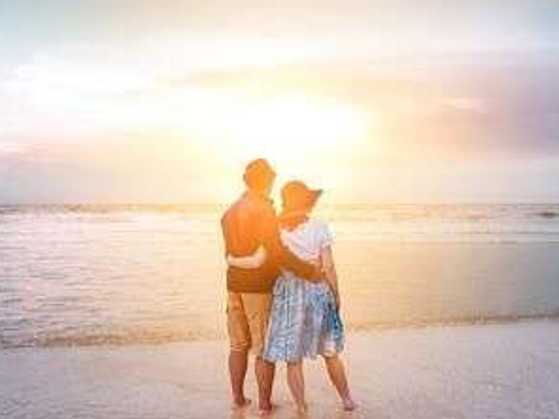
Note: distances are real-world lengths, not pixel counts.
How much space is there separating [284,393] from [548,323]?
540 cm

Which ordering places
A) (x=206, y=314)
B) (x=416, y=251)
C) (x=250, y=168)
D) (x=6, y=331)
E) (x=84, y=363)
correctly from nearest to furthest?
(x=250, y=168) < (x=84, y=363) < (x=6, y=331) < (x=206, y=314) < (x=416, y=251)

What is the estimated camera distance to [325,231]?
5.62 m

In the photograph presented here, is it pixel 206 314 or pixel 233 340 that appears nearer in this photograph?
pixel 233 340

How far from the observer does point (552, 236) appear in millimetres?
32297

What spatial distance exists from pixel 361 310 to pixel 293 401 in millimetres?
5147

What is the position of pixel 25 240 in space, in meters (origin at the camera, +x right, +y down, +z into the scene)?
(-10.85, 1.42, 27.37)

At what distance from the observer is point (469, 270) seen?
55.8ft

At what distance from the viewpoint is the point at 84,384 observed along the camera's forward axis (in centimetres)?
654

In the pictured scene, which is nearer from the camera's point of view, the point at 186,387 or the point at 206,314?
the point at 186,387

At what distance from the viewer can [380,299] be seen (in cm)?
1225

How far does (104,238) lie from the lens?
2854cm

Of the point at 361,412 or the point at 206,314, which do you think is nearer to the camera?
the point at 361,412

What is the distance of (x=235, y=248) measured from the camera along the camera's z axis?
5.71 meters

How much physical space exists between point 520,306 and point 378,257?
8.97 meters

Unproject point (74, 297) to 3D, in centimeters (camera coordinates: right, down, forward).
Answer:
(-390, 170, 1210)

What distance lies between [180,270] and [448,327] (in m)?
8.55

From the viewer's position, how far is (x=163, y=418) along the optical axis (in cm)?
557

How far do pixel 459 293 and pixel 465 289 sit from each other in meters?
0.57

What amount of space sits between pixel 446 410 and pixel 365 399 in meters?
0.78

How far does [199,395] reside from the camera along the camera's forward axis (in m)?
6.26

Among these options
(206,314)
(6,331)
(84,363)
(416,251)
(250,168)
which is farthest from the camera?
(416,251)

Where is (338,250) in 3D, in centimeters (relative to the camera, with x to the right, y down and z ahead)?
(211, 153, 2308)
